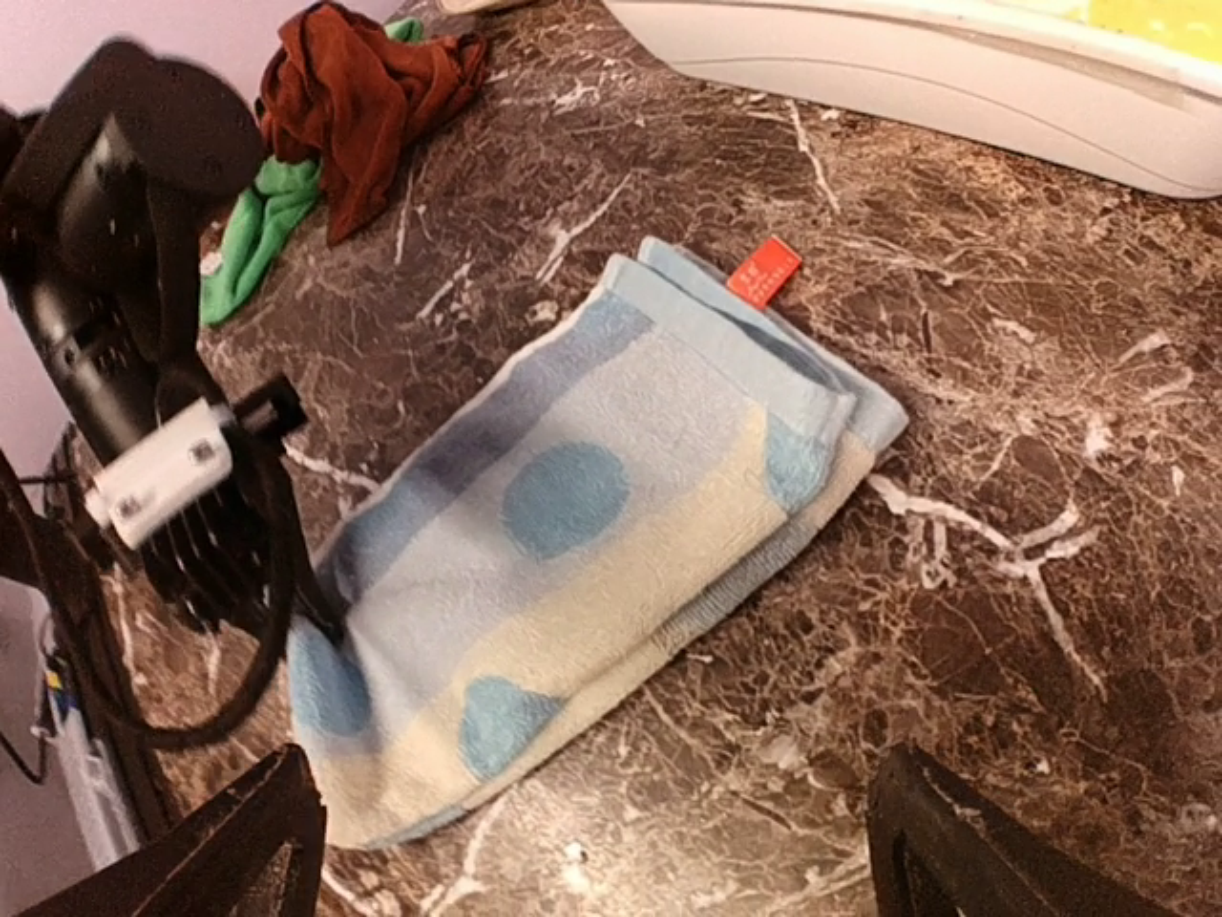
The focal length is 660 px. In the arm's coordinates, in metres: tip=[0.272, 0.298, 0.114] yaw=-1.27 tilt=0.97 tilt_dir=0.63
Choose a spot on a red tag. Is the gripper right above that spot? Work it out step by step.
Red tag: pixel (774, 262)
Spot straight below the gripper: (745, 768)
Gap right in the picture ≈ 0.032 m
Gap up in the picture ≈ 0.173 m
Picture right, in the arm's axes = (cos(yaw), sin(yaw)) = (cos(-1.27), sin(-1.27)) = (0.296, -0.955)
Picture up, in the arm's axes = (-sin(yaw), cos(yaw)) = (0.955, 0.296)
Move = gap right × picture right + gap up × picture up = 0.032 × (0.296, -0.955) + 0.173 × (0.955, 0.296) = (0.175, 0.021) m
Goal = tip + move = (0.272, 0.298) + (0.175, 0.021) = (0.447, 0.319) m
Length of the move = √(0.175² + 0.021²) = 0.176 m
Lined up (within 0.02 m)? 0.176 ≥ 0.02, so no
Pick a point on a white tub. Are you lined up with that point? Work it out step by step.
White tub: pixel (1114, 106)
Spot straight below the gripper: (745, 768)
Gap right in the picture ≈ 0.163 m
Gap up in the picture ≈ 0.167 m
Picture right, in the arm's axes = (cos(yaw), sin(yaw)) = (cos(-1.27), sin(-1.27)) = (0.296, -0.955)
Picture up, in the arm's axes = (-sin(yaw), cos(yaw)) = (0.955, 0.296)
Move = gap right × picture right + gap up × picture up = 0.163 × (0.296, -0.955) + 0.167 × (0.955, 0.296) = (0.208, -0.106) m
Goal = tip + move = (0.272, 0.298) + (0.208, -0.106) = (0.480, 0.192) m
Length of the move = √(0.208² + (-0.106)²) = 0.233 m
Lined up (within 0.02 m)? 0.233 ≥ 0.02, so no
